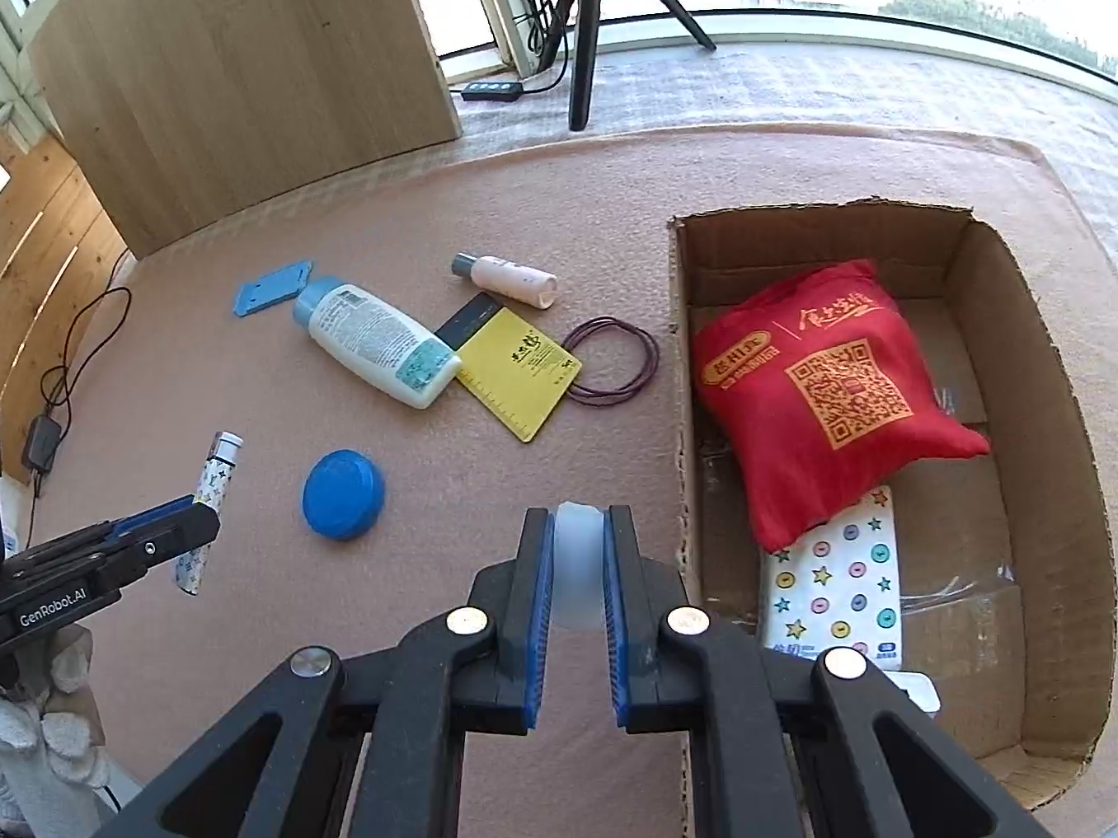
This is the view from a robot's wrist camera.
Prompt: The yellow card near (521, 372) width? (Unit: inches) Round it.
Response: 2 in

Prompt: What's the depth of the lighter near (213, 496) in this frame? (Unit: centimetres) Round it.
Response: 19 cm

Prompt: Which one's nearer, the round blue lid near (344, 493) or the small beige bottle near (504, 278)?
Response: the round blue lid

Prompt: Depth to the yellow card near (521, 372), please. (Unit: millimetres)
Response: 268 mm

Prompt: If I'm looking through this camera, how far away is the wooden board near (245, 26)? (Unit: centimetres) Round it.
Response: 30 cm

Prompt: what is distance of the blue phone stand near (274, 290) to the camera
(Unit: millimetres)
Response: 361 mm

